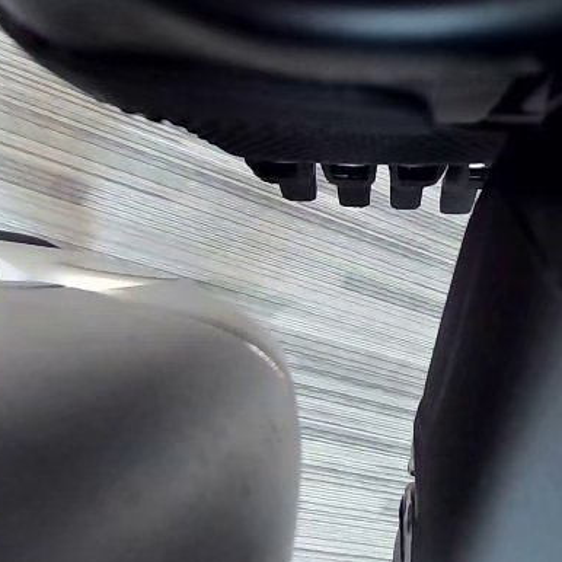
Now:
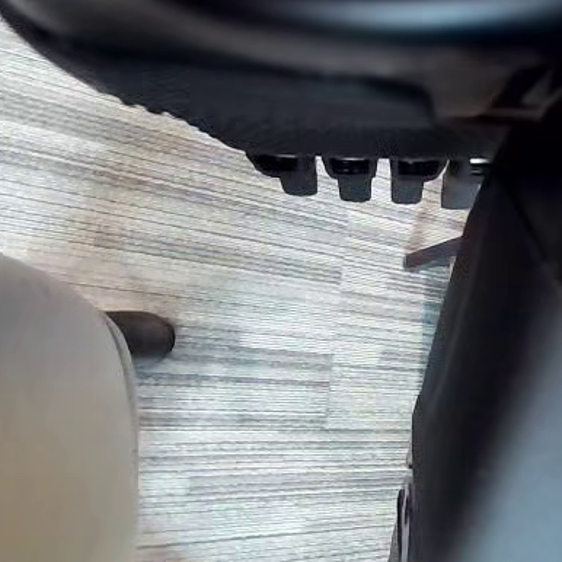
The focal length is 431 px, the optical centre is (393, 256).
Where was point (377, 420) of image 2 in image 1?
hidden
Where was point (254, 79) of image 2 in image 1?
on the gripper
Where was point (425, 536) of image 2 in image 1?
on the gripper
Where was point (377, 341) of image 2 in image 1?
hidden
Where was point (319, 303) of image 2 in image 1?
hidden
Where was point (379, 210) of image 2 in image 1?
hidden
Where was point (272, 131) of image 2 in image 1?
on the gripper
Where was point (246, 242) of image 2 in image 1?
hidden
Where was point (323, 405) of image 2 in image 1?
hidden
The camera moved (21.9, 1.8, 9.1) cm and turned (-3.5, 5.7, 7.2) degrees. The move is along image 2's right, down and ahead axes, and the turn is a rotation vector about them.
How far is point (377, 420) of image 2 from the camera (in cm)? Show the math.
Same point in image 1: hidden, so can't triangulate
Depth: about 60.5 cm
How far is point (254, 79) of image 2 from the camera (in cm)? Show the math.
Same point in image 1: it moves with the camera, so can't triangulate
Depth: about 4.8 cm
